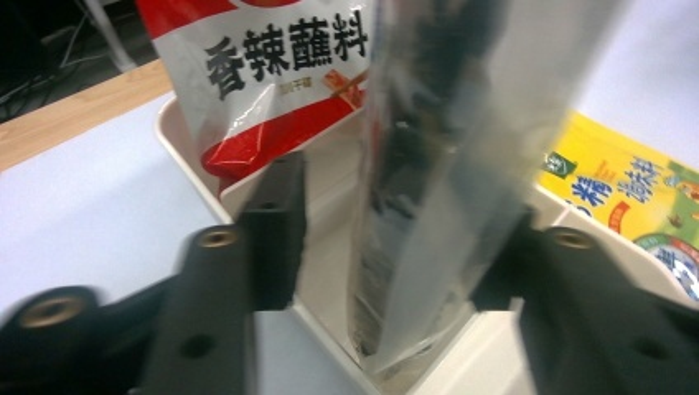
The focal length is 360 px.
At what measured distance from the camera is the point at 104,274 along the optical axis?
221 millimetres

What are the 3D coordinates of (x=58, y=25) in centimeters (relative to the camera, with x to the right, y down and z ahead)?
(-120.9, -71.8, 147.6)

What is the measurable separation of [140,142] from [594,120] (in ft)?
1.248

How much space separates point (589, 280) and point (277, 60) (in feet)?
0.589

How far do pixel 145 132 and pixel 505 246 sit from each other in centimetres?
30.6

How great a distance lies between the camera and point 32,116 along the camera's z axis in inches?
13.47

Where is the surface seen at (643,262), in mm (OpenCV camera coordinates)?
(137, 30, 165)

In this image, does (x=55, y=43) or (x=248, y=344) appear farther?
(x=55, y=43)

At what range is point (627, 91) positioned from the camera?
0.327m

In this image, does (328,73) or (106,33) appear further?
(106,33)

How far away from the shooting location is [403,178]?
71 mm

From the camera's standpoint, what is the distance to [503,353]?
0.615 ft

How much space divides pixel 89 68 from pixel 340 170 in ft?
5.648

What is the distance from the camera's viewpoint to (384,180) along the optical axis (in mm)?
73

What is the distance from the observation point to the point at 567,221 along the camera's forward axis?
0.183 meters

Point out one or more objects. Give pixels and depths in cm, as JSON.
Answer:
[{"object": "red-and-white seasoning packet", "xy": [272, 74], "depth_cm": 19.3}]

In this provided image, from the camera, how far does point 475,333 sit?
0.635 feet

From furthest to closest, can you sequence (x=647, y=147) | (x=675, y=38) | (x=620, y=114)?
1. (x=675, y=38)
2. (x=620, y=114)
3. (x=647, y=147)
